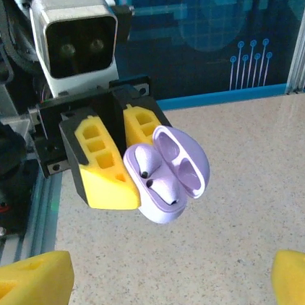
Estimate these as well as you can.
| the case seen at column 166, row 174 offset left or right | left 0.2 centimetres |
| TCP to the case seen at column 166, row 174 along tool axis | 7.1 centimetres |
